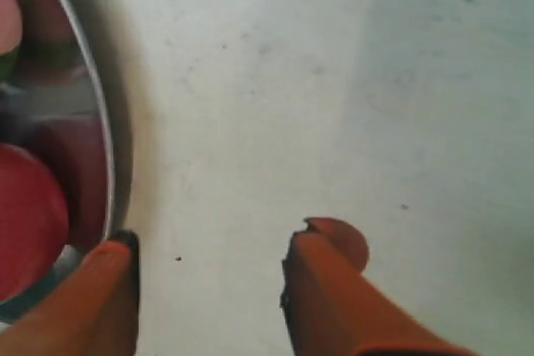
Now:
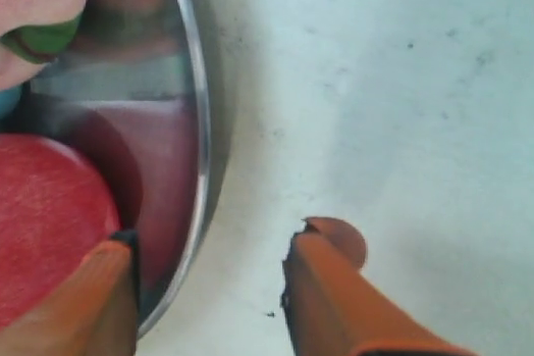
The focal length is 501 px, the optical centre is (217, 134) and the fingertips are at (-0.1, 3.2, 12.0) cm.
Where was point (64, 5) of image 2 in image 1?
[0, 41]
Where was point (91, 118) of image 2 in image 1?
[40, 129]
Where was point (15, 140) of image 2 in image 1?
out of view
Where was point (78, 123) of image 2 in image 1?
[32, 133]
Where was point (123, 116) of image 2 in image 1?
[62, 126]
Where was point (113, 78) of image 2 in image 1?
[52, 97]
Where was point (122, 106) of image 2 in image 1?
[60, 118]
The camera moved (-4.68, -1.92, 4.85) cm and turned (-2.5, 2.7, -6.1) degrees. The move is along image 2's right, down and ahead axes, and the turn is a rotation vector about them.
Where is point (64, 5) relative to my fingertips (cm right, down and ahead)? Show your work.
Same point in image 1: (0, 41)
Lens distortion: small
Corrected for the turn = (0, 41) rotated by (2.5, -2.7, 6.1) degrees = (-18, -9)
Disparity in x = -18 − 64 = -82 px
Pixels from centre = -18 − 217 = -235 px
Depth = (focal length × move right − pixels from centre × move ahead) / disparity = (501 × (-4.68) − (-235) × 4.85) / (-82) = (-2344.68 − (-1139.75)) / (-82) = -1204.93 / (-82) = 14.7 cm
Right of the camera = (x − centre x) × depth / focal length = (64 − 217) × 14.7 / 501 = -4.5 cm
Down from the camera = (y − centre y) × depth / focal length = (5 − 134) × 14.7 / 501 = -3.8 cm
From the fingertips = (right, down, depth) − fingertips = (-4.5, -3.8, 14.7) − (-0.1, 3.2, 12.0) = (-4.4, -7.0, 2.7) cm
If I closed now, would that point be between the fingertips? no
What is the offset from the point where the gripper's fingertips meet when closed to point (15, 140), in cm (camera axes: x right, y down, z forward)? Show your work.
Same point in image 1: out of view, so can't triangulate
Depth ≈ 18.2 cm
Right of the camera = (x − centre x) × depth / focal length = (15 − 217) × 18.2 / 501 = -7.3 cm
Down from the camera = (y − centre y) × depth / focal length = (140 − 134) × 18.2 / 501 = 0.2 cm
From the fingertips = (right, down, depth) − fingertips = (-7.3, 0.2, 18.2) − (-0.1, 3.2, 12.0) = (-7.2, -3.0, 6.2) cm
If I closed now, would that point be between the fingertips? no
